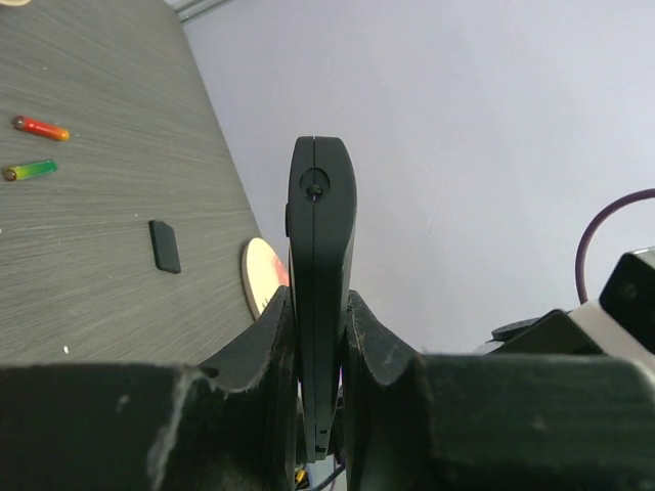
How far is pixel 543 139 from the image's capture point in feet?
2.436

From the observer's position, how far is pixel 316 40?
77.5 cm

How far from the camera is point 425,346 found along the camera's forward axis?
809 millimetres

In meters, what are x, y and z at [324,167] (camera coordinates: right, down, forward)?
(-0.001, -0.016, 0.082)

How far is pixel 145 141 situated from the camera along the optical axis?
19.24 inches

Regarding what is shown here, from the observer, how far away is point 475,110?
2.471ft

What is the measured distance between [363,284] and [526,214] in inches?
13.37

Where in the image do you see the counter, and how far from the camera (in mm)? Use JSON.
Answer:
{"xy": [92, 256], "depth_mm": 337}

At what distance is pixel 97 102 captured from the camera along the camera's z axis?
0.423 m

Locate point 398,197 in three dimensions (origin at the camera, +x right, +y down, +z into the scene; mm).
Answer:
(137, -97, 786)

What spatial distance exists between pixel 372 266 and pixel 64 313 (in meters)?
0.585

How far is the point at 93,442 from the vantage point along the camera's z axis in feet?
0.098

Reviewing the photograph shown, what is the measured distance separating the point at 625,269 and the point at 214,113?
0.741m

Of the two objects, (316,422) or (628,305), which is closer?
(316,422)

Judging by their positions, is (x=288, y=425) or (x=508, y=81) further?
(x=508, y=81)

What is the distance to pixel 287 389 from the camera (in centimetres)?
8.2

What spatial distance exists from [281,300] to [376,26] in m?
0.778
